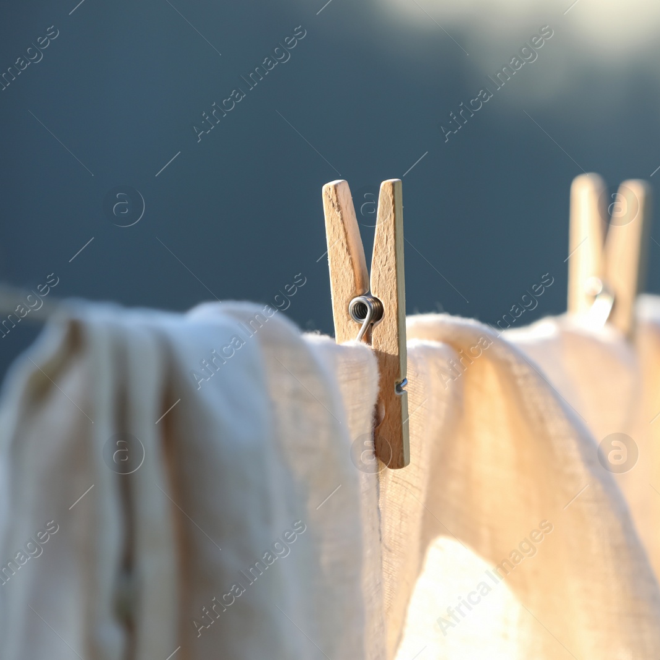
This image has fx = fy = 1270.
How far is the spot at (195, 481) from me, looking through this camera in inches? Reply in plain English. About 10.6 inches from the camera.
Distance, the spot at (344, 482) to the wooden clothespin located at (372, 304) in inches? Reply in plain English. About 1.7 inches.
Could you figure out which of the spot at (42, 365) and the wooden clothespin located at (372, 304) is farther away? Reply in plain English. The farther one is the wooden clothespin located at (372, 304).
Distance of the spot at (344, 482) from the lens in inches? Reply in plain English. Roughly 11.7 inches.
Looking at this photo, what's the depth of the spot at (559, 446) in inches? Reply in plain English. About 13.3 inches from the camera.
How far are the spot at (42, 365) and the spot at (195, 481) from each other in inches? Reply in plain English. 1.5 inches or so.
